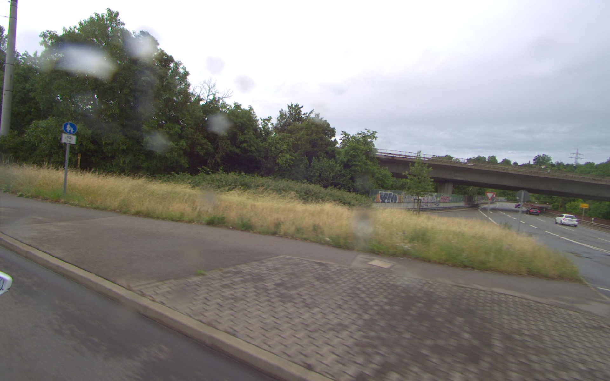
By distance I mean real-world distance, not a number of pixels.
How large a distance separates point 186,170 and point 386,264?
74.0 ft

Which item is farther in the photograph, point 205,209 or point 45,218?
point 205,209

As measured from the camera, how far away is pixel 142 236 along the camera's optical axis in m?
6.76

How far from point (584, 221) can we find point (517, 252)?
50.5 metres

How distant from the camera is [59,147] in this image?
76.1 ft

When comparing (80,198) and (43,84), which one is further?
(43,84)

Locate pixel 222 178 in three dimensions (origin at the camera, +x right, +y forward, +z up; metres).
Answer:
(-5.85, 21.79, 1.38)

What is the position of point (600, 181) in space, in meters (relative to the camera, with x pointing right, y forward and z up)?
(63.43, 67.59, 3.66)

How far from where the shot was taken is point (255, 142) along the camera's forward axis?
29.0 m

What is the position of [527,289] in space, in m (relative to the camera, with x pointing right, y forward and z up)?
(4.94, 7.01, -1.95)

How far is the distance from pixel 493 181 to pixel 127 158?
73.2 meters

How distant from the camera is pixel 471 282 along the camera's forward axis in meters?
6.85

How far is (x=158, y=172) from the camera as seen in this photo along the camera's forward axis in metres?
24.8

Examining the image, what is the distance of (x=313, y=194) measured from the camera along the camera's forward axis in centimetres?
2132

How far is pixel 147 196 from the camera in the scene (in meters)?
11.1

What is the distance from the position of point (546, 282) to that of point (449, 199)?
54.6 meters

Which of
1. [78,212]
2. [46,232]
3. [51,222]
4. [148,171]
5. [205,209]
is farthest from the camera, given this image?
[148,171]

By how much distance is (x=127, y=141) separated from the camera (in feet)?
76.0

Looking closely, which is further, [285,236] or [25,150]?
[25,150]

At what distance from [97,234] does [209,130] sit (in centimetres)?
2099

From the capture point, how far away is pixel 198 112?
25.0 metres

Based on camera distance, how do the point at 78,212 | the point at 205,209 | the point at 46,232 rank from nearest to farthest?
the point at 46,232 → the point at 78,212 → the point at 205,209

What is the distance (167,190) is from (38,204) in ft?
17.7
